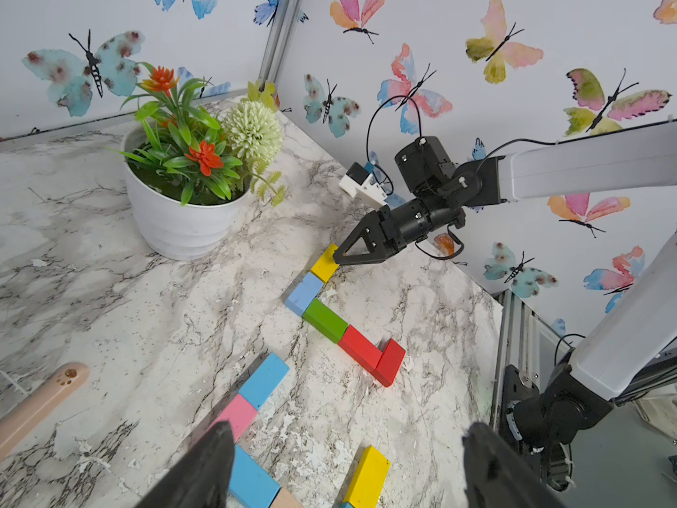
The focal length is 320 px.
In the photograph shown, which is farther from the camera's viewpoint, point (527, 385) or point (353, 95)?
point (353, 95)

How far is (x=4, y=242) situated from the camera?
33.0 cm

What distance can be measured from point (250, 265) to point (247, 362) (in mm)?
129

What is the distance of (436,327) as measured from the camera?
0.552 m

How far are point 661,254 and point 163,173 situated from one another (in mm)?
501

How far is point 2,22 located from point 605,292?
3.301 feet

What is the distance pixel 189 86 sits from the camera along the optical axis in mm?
299

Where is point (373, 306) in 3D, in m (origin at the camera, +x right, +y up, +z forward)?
(0.057, -0.080, 0.511)

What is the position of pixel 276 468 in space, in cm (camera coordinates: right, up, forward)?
(-6.3, -20.5, 32.5)

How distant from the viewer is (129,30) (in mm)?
455

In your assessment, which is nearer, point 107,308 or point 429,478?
point 107,308

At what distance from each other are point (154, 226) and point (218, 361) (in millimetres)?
155

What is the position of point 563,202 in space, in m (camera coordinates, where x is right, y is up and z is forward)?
(0.437, 0.094, 0.602)

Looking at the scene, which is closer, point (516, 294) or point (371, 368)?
point (371, 368)

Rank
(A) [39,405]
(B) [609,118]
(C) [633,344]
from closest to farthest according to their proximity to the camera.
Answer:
(A) [39,405] < (C) [633,344] < (B) [609,118]

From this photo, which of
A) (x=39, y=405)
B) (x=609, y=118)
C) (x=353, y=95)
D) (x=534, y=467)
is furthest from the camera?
(x=353, y=95)

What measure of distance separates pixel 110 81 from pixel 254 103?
281 millimetres

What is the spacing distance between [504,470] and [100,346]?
0.367 metres

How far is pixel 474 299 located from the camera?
65.2 cm

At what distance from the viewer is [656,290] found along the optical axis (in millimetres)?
312

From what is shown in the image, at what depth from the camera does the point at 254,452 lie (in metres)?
0.325

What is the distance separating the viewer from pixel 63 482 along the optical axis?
25.5 centimetres

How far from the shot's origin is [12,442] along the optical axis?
0.826ft
